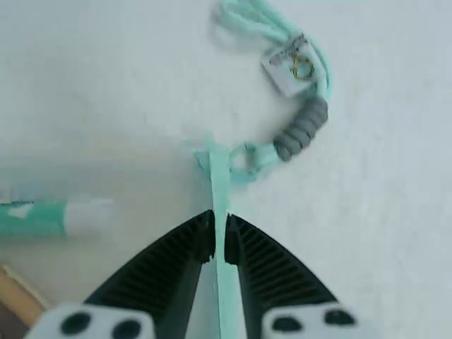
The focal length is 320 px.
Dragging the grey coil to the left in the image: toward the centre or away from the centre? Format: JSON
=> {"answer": "toward the centre"}
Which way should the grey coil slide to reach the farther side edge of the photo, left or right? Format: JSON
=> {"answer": "left"}
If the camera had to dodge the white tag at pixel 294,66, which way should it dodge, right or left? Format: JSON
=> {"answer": "left"}
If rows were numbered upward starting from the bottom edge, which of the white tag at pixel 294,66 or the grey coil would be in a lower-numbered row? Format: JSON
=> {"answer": "the grey coil"}
